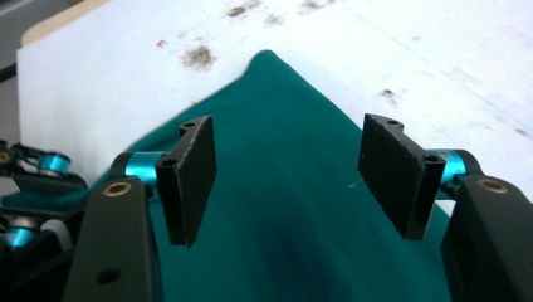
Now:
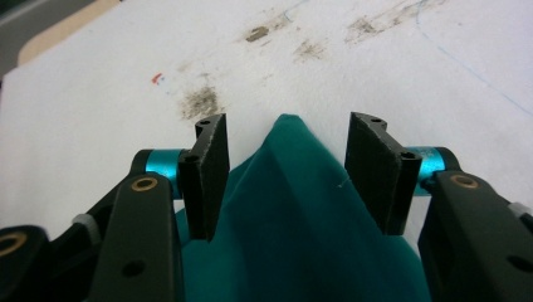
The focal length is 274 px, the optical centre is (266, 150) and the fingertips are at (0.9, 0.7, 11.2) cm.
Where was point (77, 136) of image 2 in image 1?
[97, 85]
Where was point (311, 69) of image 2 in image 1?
[276, 31]
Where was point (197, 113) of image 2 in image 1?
[196, 62]
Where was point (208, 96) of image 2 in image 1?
[202, 51]
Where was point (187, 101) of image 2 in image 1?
[187, 55]
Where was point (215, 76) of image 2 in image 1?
[207, 38]
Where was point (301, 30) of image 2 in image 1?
[268, 8]
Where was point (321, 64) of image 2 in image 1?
[283, 28]
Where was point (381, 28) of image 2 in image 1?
[322, 5]
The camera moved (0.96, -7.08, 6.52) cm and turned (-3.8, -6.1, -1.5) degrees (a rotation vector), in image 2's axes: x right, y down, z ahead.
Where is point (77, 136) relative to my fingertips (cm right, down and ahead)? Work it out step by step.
Match in image 1: (97, 85)
Lens distortion: small
Corrected for the turn = (97, 85) rotated by (3.8, 6.1, 1.5) degrees = (134, 66)
Disparity in y = 66 − 136 = -70 px
Pixels from centre = 66 − 150 = -84 px
Depth = (focal length × move down − pixels from centre × move ahead) ÷ disparity = (274 × (-7.08) − (-84) × 6.52) ÷ (-70) = (-1939.92 − (-547.68)) ÷ (-70) = -1392.24 ÷ (-70) = 19.9 cm
Right of the camera = (x − centre x) × depth ÷ focal length = (77 − 266) × 19.9 ÷ 274 = -13.7 cm
Down from the camera = (y − centre y) × depth ÷ focal length = (136 − 150) × 19.9 ÷ 274 = -1.0 cm
From the fingertips = (right, down, depth) − fingertips = (-13.7, -1.0, 19.9) − (0.9, 0.7, 11.2) = (-14.6, -1.7, 8.7) cm
Would closing now pinch that exact spot? no
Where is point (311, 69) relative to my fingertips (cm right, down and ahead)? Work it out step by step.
Match in image 1: (276, 31)
Lens distortion: small
Corrected for the turn = (276, 31) rotated by (3.8, 6.1, 1.5) degrees = (310, 8)
Disparity in y = 8 − 69 = -61 px
Pixels from centre = 8 − 150 = -142 px
Depth = (focal length × move down − pixels from centre × move ahead) ÷ disparity = (274 × (-7.08) − (-142) × 6.52) ÷ (-61) = (-1939.92 − (-925.84)) ÷ (-61) = -1014.08 ÷ (-61) = 16.6 cm
Right of the camera = (x − centre x) × depth ÷ focal length = (311 − 266) × 16.6 ÷ 274 = 2.7 cm
Down from the camera = (y − centre y) × depth ÷ focal length = (69 − 150) × 16.6 ÷ 274 = -4.9 cm
From the fingertips = (right, down, depth) − fingertips = (2.7, -4.9, 16.6) − (0.9, 0.7, 11.2) = (1.8, -5.6, 5.4) cm
Would closing now pinch that exact spot? no
